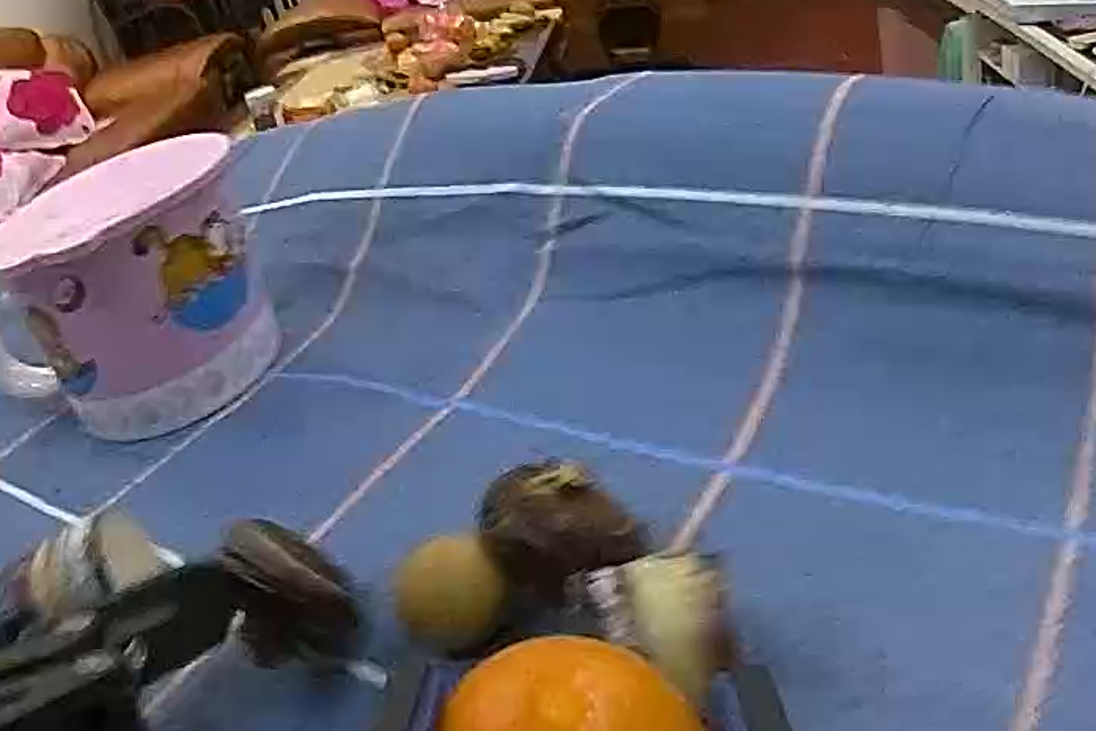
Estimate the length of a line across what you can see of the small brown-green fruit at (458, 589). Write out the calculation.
Actual size ~ 2.5 cm
Opposite edges: (400, 618), (499, 569)
Size in the image = sqrt((499 - 400)**2 + (618 - 569)**2) = 110 px
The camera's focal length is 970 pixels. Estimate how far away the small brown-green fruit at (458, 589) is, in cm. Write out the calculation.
Distance from the camera = focal length * actual size / size in the image = 970 * 2.5 / 110 = 22.0 cm
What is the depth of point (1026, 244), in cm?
24.1
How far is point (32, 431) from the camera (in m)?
0.350
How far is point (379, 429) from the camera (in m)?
0.293
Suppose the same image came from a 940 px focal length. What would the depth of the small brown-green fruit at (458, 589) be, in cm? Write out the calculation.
Distance from the camera = focal length * actual size / size in the image = 940 * 2.5 / 110 = 21.4 cm
